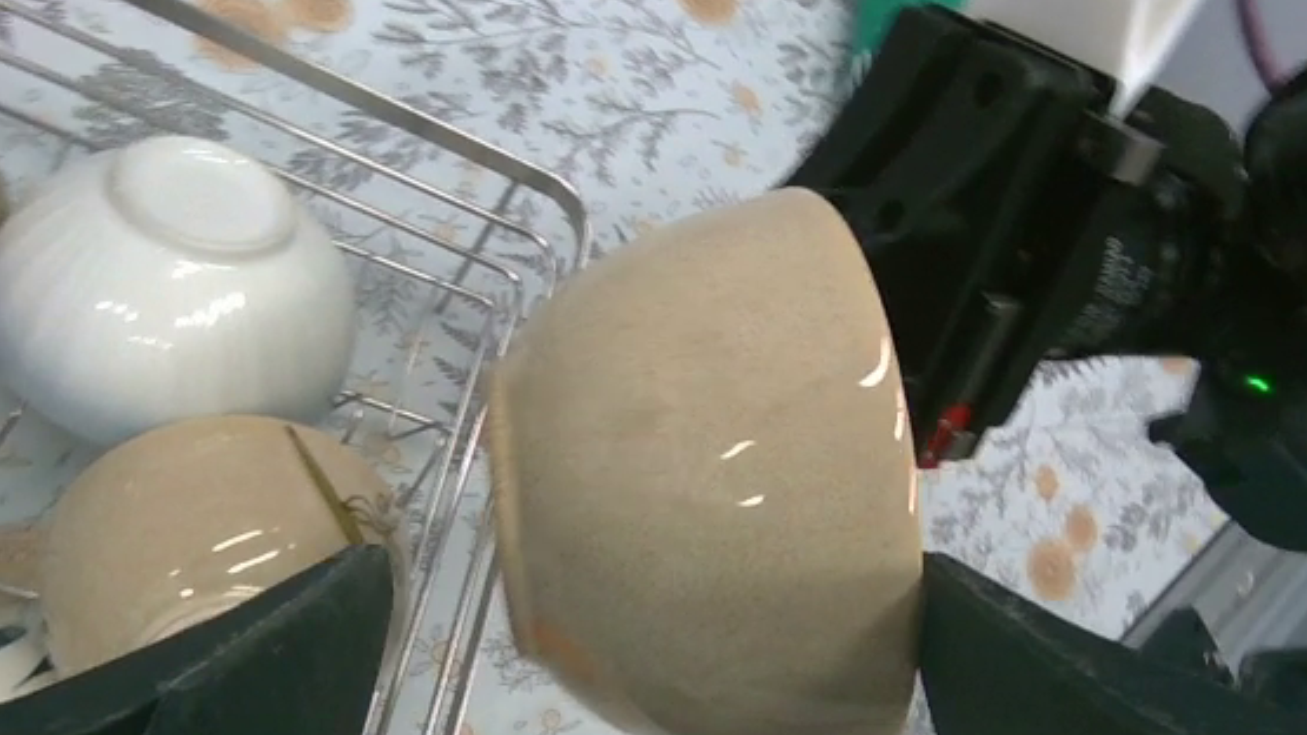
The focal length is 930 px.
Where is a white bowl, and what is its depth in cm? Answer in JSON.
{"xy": [163, 286], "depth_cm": 27.3}
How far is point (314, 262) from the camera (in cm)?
30.8
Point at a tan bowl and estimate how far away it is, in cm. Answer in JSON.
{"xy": [206, 510], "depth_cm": 26.2}
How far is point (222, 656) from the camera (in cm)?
9.6
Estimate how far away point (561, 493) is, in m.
0.14
